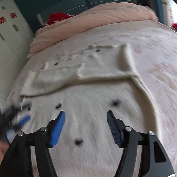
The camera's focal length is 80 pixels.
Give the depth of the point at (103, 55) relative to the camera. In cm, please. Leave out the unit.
31.8
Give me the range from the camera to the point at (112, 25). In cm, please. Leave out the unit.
58.7
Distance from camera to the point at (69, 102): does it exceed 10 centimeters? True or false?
True.
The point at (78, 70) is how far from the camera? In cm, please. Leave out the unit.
30.9
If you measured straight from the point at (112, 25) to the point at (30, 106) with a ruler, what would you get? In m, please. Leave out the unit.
0.850
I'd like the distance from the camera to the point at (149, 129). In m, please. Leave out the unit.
0.128
